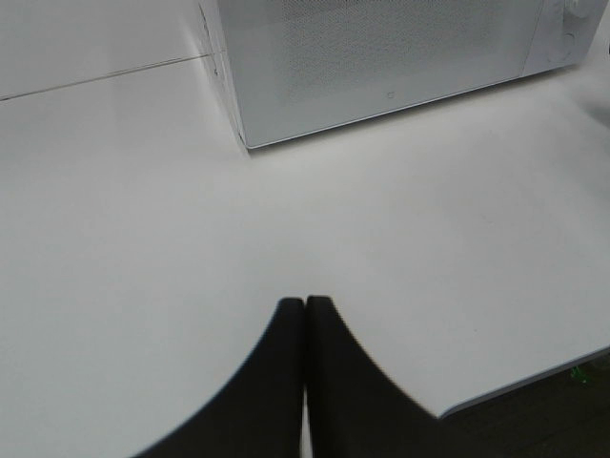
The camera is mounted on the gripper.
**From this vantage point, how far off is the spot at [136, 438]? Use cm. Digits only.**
34.3

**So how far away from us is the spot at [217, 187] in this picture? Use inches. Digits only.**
20.3

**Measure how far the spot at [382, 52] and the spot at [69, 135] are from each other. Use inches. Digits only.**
15.8

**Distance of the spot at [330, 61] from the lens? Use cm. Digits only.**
47.9

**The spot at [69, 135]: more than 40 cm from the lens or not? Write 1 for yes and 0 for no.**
1

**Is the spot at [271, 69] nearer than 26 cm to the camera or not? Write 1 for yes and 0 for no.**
0

